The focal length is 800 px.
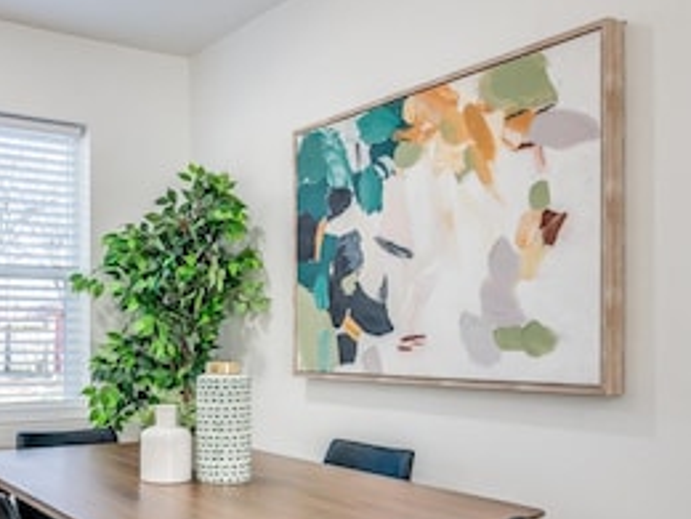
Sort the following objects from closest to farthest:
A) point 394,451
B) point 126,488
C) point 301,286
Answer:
point 126,488 < point 394,451 < point 301,286

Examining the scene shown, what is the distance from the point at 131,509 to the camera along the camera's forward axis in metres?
1.63

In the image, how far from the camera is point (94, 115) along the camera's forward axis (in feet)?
11.3

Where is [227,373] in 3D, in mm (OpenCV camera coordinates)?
(-298, 285, 1954)

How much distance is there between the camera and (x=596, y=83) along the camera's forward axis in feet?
7.07

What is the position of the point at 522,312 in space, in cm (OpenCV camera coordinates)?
(45, 15, 225)

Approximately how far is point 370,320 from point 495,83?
2.69 feet

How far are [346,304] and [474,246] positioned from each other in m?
0.57

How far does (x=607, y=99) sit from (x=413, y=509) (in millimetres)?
1096

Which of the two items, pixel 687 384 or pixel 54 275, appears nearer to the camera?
pixel 687 384

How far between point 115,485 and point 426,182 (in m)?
1.30

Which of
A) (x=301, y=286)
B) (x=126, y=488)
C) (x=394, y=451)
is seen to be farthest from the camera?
(x=301, y=286)

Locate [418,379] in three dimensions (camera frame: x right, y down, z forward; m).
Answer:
(0.21, 0.37, 2.52)

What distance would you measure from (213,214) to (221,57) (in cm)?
83

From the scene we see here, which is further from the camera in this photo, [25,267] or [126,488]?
[25,267]

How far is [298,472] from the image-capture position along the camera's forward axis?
2175 mm

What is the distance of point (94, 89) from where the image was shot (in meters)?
3.46

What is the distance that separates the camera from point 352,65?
114 inches

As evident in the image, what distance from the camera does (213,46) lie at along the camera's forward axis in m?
3.62

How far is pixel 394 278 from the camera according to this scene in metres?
2.63

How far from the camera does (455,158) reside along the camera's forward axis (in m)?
2.46

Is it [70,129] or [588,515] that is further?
[70,129]

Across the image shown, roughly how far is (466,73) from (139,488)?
1472 millimetres
